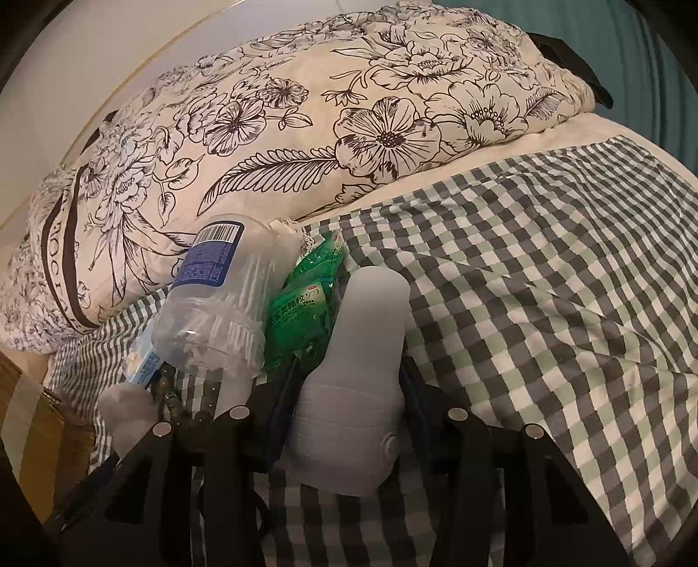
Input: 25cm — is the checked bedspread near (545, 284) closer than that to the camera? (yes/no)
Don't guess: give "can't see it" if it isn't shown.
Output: yes
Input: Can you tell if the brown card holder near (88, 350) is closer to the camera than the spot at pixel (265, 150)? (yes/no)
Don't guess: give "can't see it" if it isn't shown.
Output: can't see it
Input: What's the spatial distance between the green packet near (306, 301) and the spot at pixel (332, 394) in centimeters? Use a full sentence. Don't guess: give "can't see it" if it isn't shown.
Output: The direct distance between the green packet near (306, 301) and the spot at pixel (332, 394) works out to 5.9cm.
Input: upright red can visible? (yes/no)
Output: no
